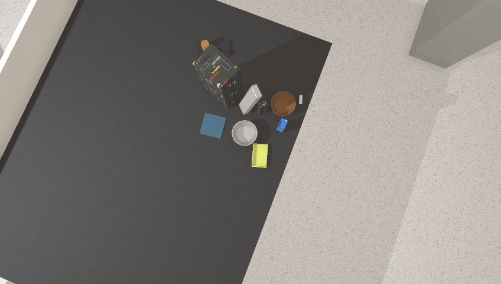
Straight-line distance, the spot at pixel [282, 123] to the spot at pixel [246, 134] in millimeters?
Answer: 154 mm
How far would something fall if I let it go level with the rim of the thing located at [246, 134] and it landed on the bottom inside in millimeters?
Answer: 33 mm
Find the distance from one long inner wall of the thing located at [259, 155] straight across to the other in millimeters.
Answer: 51 mm
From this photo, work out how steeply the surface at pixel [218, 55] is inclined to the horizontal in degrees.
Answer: 0°
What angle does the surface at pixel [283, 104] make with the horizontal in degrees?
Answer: 0°
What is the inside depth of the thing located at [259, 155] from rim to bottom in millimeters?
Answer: 11 mm
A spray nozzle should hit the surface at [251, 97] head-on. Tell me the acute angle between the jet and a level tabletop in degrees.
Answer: 18°
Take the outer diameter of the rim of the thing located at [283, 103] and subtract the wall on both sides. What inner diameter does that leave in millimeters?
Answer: 91 mm
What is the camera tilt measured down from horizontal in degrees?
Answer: 84°
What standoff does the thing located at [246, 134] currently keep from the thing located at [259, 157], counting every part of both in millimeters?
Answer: 10 mm
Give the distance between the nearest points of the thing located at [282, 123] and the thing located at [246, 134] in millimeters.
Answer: 74 mm
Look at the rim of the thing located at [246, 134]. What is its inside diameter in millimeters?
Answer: 91 mm
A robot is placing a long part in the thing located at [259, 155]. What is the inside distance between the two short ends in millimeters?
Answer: 84 mm
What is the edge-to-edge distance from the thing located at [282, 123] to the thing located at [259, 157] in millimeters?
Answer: 67 mm
